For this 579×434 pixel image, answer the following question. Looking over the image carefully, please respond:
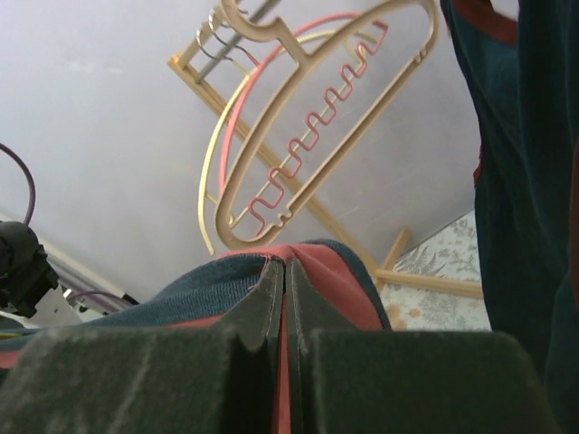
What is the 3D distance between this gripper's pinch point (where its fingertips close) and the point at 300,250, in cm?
1.2

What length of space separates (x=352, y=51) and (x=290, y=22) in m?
0.121

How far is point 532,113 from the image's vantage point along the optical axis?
0.213 m

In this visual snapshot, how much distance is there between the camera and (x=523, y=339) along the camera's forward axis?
1.488 ft

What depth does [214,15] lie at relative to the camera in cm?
39.6

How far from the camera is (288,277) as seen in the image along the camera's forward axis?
4.69 inches

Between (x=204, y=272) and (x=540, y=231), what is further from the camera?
(x=540, y=231)

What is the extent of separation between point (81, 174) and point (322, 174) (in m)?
0.563

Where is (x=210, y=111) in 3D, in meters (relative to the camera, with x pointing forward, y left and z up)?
(0.681, 0.153, 0.210)

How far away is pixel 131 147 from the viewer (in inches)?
27.83

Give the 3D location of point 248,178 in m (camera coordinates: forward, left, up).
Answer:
(0.759, 0.088, 0.090)

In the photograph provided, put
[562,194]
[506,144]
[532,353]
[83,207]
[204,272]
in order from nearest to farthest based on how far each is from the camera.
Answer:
[204,272] → [562,194] → [506,144] → [532,353] → [83,207]

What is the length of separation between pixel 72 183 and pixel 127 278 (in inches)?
10.40

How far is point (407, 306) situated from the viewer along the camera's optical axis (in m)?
0.704

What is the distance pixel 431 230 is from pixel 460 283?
0.659 feet

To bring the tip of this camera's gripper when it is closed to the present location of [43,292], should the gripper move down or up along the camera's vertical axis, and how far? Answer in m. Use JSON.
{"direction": "down", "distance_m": 0.077}

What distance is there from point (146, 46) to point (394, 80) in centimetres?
43.9

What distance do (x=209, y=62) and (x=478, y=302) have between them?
1.894 feet

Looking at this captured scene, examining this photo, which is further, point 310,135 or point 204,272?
point 310,135

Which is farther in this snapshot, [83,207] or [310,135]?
[83,207]

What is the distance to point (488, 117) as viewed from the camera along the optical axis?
371mm

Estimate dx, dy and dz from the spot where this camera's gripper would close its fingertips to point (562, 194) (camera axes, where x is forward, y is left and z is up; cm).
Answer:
(8.1, -18.0, 3.6)

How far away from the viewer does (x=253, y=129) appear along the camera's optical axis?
1.236 ft

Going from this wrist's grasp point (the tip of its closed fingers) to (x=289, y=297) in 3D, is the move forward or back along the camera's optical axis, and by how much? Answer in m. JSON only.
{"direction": "back", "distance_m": 0.049}

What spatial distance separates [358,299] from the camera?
17.0cm

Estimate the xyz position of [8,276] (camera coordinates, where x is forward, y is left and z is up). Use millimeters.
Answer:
(415, 332, -65)

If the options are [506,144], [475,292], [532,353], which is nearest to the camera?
[506,144]
